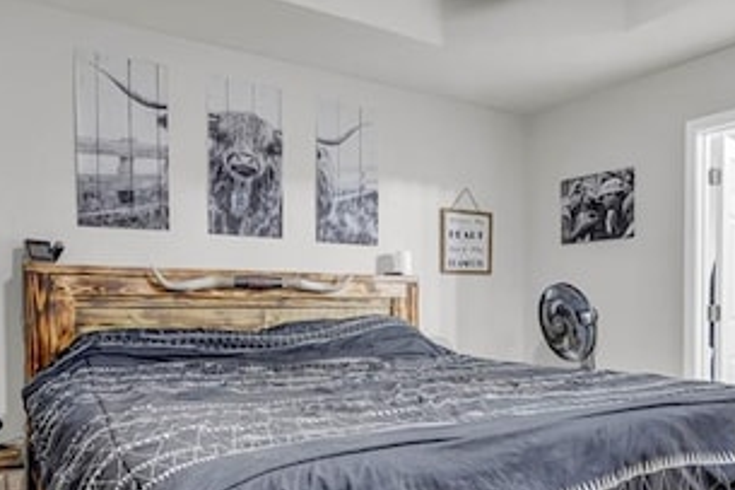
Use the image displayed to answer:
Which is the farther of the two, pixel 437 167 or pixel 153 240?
pixel 437 167

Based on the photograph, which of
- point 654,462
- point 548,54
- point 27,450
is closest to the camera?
point 654,462

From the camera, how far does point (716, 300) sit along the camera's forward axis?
3606mm

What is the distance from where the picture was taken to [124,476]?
1150mm

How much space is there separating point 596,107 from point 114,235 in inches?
117

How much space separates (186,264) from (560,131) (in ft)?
8.57

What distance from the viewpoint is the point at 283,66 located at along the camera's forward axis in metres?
3.79

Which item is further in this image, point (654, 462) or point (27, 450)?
point (27, 450)

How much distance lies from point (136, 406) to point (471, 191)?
3.18 metres

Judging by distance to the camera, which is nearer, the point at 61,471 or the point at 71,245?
the point at 61,471

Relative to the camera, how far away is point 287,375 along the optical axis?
245 cm

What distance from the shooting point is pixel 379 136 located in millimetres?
4125

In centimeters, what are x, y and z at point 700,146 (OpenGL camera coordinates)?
(180, 52, -368)

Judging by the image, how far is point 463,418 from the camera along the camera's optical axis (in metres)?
1.49

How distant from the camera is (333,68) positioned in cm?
393

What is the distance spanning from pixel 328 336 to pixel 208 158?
113 centimetres

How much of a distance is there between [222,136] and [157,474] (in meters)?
2.66

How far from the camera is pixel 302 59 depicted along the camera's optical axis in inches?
149

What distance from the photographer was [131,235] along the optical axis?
10.7 ft

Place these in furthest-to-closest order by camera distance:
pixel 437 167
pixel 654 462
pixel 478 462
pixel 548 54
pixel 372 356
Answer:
pixel 437 167
pixel 548 54
pixel 372 356
pixel 654 462
pixel 478 462

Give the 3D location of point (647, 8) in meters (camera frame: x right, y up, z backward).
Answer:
(1.32, 1.09, -3.28)

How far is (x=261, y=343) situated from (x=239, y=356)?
16cm

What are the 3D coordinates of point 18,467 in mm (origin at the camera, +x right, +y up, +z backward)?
(-1281, -821, -2399)
